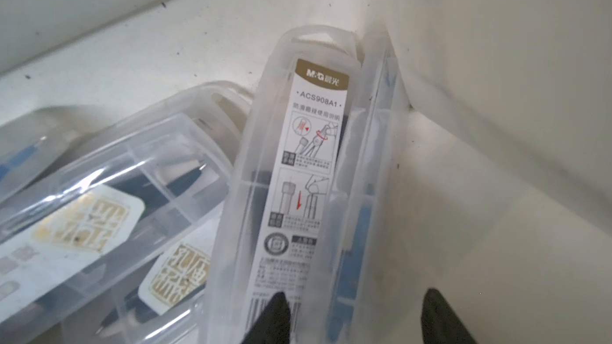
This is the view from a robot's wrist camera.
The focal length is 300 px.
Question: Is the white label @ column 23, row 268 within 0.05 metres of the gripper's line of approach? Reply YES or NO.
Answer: NO

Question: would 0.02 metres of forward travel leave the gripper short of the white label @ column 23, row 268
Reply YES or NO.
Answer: NO

